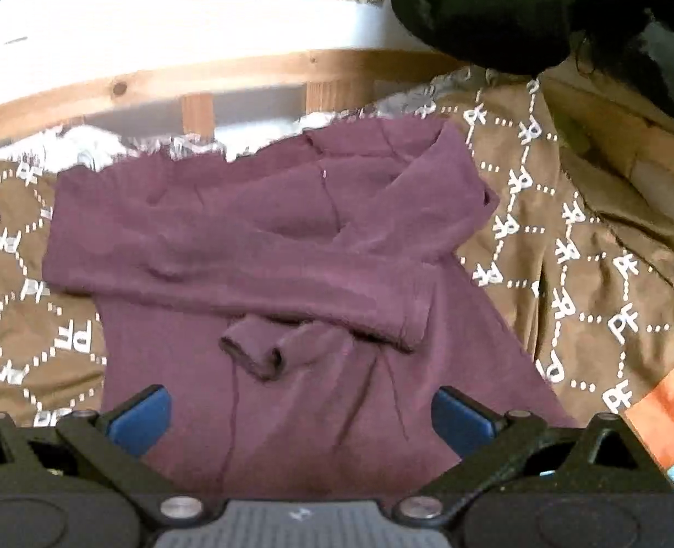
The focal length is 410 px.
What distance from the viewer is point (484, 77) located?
1.727 feet

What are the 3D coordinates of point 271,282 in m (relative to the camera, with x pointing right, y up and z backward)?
(-0.055, -0.007, -0.338)

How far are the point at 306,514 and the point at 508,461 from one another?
1.72 inches

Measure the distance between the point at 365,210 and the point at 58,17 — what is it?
52.9cm

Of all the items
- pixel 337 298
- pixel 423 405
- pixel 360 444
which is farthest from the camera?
pixel 337 298

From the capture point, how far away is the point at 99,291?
32.3 centimetres

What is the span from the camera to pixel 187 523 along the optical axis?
51 mm

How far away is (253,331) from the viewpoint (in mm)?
309

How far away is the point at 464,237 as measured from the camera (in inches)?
15.96

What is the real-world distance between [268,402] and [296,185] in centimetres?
23.5

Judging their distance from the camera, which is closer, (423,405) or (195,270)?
(423,405)

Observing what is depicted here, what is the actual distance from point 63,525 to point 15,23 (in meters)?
0.67

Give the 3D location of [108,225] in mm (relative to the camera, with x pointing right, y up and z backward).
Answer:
(-223, 49, -354)

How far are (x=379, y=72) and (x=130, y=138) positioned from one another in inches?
15.59

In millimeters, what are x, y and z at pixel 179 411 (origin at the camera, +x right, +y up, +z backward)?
(-111, -98, -263)

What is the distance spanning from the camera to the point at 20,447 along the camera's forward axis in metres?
0.06

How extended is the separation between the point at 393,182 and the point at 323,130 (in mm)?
146

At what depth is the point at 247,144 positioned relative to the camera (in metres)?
0.56

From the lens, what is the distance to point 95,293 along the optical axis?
0.33m

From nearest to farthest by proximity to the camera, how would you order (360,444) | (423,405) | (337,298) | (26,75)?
(360,444) → (423,405) → (337,298) → (26,75)

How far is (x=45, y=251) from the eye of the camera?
32.3 cm

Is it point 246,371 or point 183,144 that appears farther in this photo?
point 183,144

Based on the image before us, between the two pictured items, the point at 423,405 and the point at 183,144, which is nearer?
the point at 423,405
